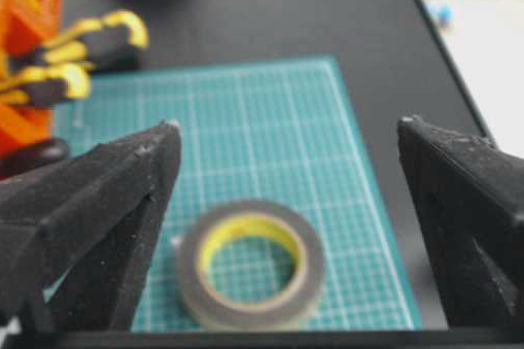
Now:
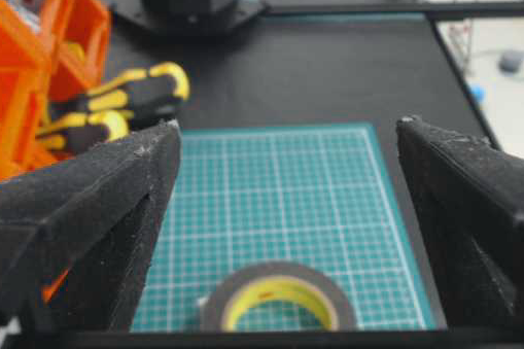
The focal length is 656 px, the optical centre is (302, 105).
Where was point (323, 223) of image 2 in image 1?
[290, 159]
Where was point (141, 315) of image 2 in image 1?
hidden
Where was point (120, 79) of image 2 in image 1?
[77, 30]
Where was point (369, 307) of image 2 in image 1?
[336, 238]
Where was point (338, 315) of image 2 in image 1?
[307, 249]
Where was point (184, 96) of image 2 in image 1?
[143, 44]
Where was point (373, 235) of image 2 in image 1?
[338, 168]
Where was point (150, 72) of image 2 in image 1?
[106, 22]
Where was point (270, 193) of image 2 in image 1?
[237, 131]
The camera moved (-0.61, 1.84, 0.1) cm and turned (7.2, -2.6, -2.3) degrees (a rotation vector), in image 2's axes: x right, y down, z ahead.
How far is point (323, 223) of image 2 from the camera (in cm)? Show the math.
Same point in image 1: (290, 159)
Lens distortion: small
With the camera's turn undone = (290, 159) rotated by (-7.2, 2.6, 2.3) degrees = (316, 243)
Parallax in y = 243 − 223 = 20 px
Pixels from centre = 243 − 105 = 138 px
Depth = (focal length × move down − pixels from centre × move ahead) / parallax = (656 × 1.84 − 138 × 0.1) / 20 = (1207.04 − 13.8) / 20 = 1193.24 / 20 = 59.7 cm
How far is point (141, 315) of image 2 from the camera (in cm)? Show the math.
Same point in image 1: hidden, so can't triangulate
Depth by eye ≈ 51.1 cm
